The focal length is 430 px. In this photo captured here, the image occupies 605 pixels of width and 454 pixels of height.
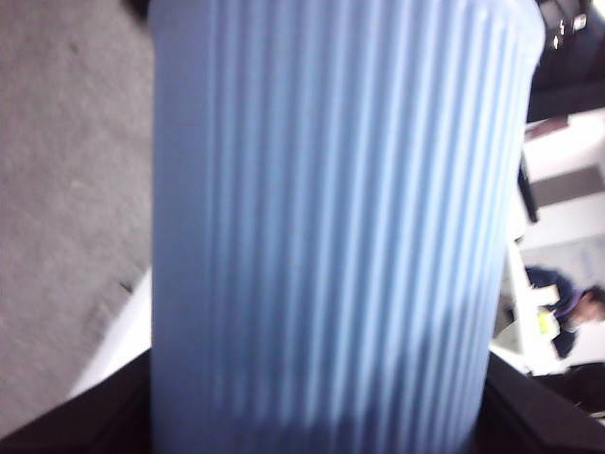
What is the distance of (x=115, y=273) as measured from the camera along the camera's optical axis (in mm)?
276

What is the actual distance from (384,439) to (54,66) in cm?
30.2

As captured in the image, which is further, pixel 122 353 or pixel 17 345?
pixel 122 353

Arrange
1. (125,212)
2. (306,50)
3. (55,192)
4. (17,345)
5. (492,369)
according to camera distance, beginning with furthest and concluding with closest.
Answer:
(125,212) > (55,192) > (17,345) > (492,369) > (306,50)

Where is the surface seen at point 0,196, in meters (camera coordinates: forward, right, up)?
(0.231, -0.156, 0.016)

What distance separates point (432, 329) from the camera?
0.207 ft

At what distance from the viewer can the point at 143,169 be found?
315 mm

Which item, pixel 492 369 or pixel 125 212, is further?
pixel 125 212

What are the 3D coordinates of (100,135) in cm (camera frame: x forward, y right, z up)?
(29.3, -13.3, 6.0)

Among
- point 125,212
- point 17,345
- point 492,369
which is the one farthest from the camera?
point 125,212

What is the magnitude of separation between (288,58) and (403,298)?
1.38 inches

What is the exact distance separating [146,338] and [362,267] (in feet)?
0.84

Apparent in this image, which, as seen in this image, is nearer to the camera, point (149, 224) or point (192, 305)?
point (192, 305)

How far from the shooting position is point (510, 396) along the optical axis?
74mm

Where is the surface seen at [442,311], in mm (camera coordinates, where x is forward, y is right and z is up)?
(63, 20, -12)

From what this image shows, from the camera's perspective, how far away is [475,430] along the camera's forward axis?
75 millimetres

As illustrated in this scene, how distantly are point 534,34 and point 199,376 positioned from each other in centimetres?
6.9

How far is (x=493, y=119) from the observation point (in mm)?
60

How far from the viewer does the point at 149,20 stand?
67 millimetres

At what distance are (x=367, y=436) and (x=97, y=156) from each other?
0.28 metres

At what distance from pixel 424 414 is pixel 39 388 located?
0.734 feet

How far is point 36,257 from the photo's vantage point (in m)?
0.24

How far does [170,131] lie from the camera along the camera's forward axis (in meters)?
0.06
